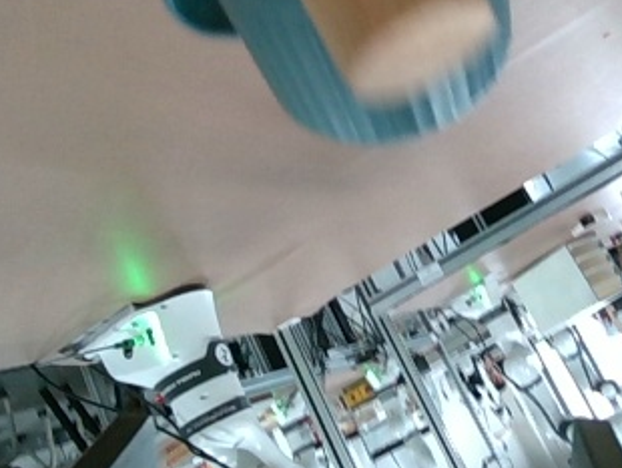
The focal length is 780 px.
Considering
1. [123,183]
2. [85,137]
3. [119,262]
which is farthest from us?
[119,262]

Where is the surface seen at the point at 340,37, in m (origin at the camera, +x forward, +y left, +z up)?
(0.108, -0.004, 0.027)

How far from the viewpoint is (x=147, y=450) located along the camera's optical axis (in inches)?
6.08

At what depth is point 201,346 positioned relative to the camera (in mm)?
1271

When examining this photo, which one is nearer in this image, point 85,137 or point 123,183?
point 85,137

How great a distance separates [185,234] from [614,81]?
0.771 meters

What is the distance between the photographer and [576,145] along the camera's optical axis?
160.4 centimetres

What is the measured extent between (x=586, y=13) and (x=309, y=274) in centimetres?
81.0

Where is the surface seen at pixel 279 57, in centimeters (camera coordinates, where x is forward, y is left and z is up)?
(14.7, 0.6, 3.3)

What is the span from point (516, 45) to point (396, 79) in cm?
88.4

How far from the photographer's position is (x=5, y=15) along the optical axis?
1.679 feet

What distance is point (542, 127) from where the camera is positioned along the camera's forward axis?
1.347 metres

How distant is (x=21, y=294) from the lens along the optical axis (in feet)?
3.206

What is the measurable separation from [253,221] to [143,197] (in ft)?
0.863

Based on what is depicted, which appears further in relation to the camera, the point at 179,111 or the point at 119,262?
the point at 119,262

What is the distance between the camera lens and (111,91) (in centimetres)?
64.9

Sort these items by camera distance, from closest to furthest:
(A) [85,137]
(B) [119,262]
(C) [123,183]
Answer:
1. (A) [85,137]
2. (C) [123,183]
3. (B) [119,262]

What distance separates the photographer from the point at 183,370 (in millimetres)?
1251

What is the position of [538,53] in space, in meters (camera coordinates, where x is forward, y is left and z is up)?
(0.991, -0.302, 0.239)

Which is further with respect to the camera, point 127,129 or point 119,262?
point 119,262

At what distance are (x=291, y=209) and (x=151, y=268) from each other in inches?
8.19

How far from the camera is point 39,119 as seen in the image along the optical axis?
64.3cm

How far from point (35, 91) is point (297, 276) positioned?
3.217ft
